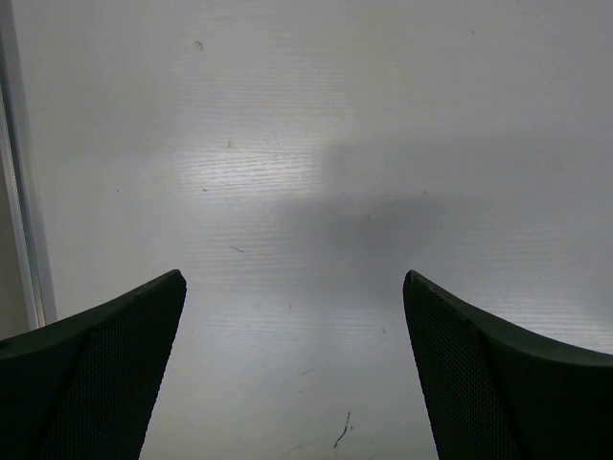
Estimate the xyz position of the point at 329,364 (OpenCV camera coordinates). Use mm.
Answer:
(20, 117, 336)

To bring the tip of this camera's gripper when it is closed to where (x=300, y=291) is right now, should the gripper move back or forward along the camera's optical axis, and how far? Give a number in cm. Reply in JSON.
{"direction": "forward", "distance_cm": 17.8}

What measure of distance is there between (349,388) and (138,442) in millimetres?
259

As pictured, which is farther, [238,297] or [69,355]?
[238,297]

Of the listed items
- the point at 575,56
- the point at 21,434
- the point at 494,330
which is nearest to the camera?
the point at 21,434

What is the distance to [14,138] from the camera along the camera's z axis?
32.3 cm

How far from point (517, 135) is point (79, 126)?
0.36 m

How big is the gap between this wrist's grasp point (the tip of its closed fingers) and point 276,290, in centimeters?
18.3

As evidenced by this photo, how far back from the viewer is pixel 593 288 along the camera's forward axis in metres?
0.31

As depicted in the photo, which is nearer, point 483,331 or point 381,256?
point 483,331

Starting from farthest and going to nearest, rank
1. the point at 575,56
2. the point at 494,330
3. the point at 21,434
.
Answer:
the point at 575,56 > the point at 494,330 > the point at 21,434

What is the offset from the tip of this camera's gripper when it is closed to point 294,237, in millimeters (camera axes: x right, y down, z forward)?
(-4, -14, 170)

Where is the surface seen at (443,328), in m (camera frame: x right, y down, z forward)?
(0.038, 0.026, 0.103)

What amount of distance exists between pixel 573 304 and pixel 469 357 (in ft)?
0.97

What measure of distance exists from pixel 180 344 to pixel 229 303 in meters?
0.06

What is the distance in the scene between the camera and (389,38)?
0.29m

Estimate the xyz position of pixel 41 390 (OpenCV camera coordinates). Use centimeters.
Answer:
(-4.9, 2.9, 6.9)

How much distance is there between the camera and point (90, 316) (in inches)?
3.79

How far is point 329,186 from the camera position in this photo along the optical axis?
12.25 inches

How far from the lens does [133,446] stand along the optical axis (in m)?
0.10

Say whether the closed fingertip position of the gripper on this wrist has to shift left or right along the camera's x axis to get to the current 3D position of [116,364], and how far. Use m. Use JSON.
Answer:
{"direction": "left", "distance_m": 0.043}

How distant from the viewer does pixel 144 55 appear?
0.994ft

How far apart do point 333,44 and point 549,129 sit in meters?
0.18

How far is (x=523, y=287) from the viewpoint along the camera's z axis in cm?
31.5

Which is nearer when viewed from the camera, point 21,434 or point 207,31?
point 21,434

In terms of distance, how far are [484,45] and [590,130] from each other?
10.8 centimetres

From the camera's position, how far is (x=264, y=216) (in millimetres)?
318
